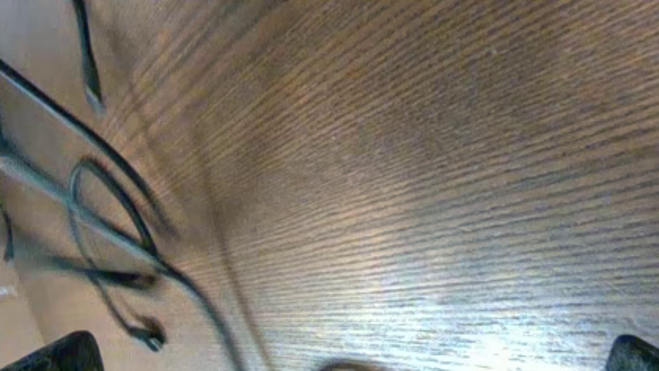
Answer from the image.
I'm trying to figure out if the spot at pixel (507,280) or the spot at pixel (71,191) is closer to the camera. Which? the spot at pixel (507,280)
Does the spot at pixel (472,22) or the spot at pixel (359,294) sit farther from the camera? the spot at pixel (359,294)
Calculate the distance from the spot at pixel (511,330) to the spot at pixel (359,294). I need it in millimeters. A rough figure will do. around 59 millimetres
